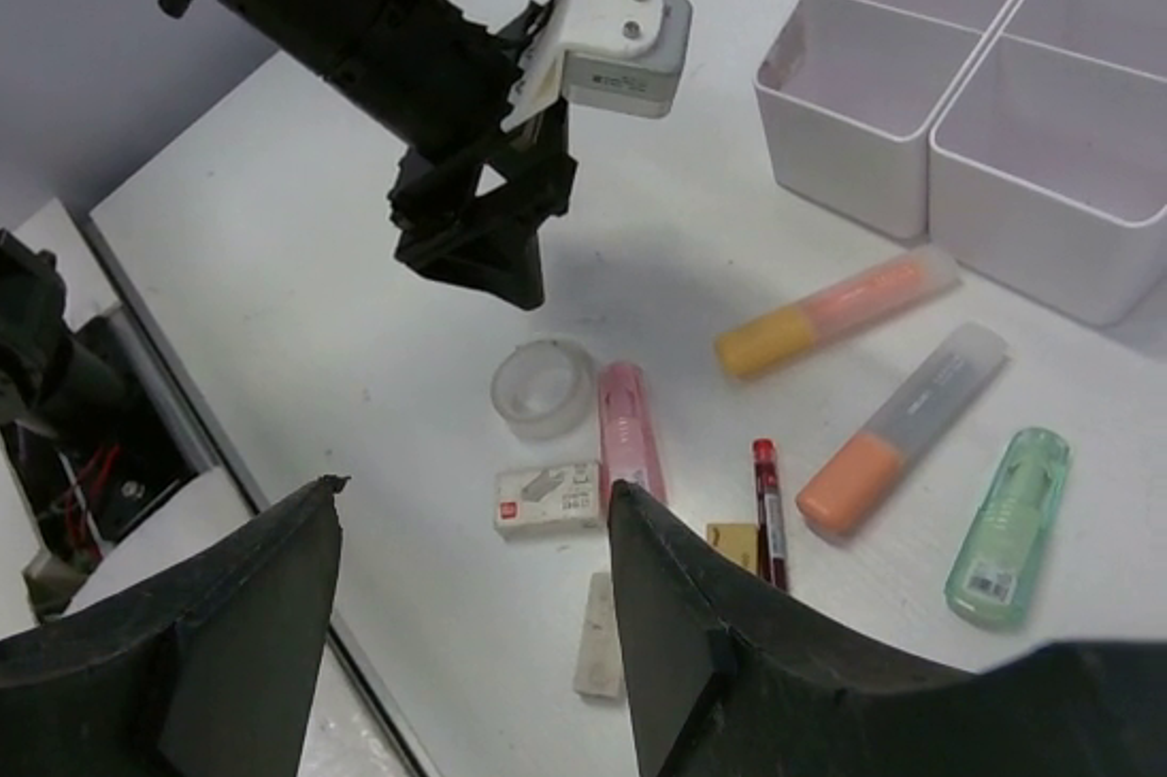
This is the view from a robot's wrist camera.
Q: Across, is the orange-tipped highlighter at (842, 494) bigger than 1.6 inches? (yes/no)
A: no
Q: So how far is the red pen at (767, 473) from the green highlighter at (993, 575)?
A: Somewhere around 3.8 inches.
